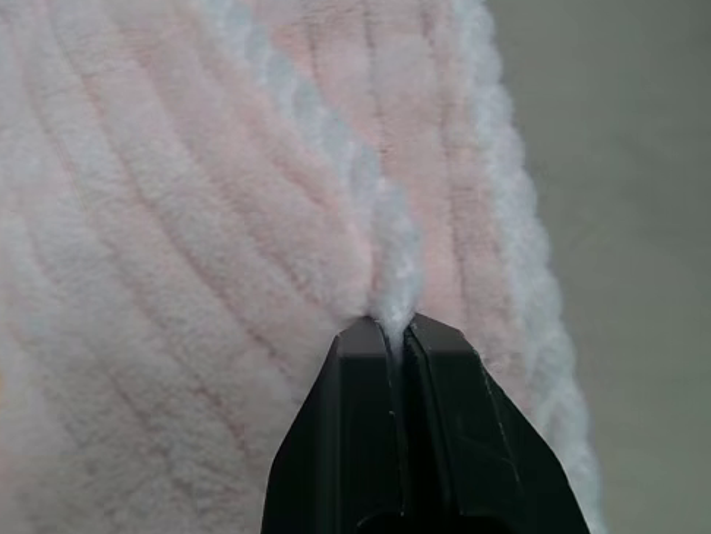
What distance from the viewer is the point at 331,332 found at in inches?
3.78

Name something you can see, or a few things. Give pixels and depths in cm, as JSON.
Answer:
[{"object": "towel", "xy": [133, 224], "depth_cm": 11.4}]

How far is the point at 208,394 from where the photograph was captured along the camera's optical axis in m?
0.10

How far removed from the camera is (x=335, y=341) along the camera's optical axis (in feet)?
0.28

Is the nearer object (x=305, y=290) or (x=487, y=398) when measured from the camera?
(x=487, y=398)

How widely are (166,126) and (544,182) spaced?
77mm

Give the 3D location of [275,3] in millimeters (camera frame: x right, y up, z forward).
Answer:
(-18, 58, 129)

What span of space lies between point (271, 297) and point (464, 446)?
0.05 metres

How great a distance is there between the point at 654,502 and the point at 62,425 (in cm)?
10.4

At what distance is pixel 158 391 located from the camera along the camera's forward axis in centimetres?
10.1

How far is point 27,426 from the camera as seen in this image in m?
0.11

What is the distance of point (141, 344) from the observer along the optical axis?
4.18 inches

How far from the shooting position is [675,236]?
0.344 ft

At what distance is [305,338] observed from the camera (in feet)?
0.32

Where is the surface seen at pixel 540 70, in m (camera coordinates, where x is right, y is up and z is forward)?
(0.036, 0.039, 0.115)

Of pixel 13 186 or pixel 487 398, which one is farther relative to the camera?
pixel 13 186

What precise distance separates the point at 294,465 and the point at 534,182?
0.230 ft
